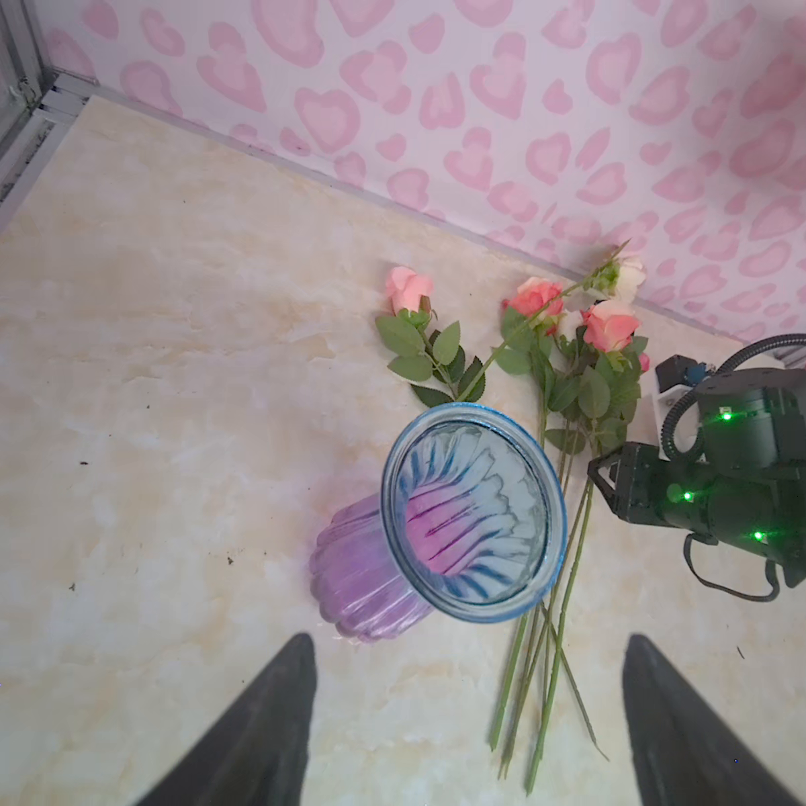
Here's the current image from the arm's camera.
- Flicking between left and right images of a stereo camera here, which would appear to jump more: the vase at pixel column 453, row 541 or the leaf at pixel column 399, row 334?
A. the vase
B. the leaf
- A.
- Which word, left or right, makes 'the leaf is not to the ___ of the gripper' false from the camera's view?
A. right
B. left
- B.
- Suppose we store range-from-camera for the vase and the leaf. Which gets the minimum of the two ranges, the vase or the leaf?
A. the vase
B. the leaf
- A.
